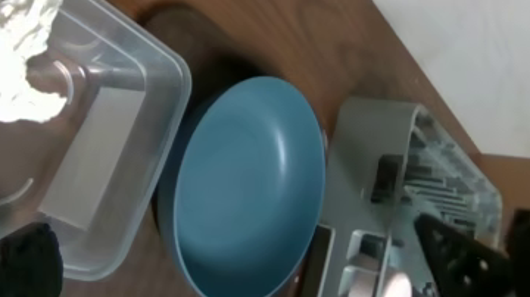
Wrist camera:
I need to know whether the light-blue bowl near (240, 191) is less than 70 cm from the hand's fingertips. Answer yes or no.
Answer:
Yes
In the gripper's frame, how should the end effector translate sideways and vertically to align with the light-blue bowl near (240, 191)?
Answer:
Left 4.1 cm, down 23.7 cm
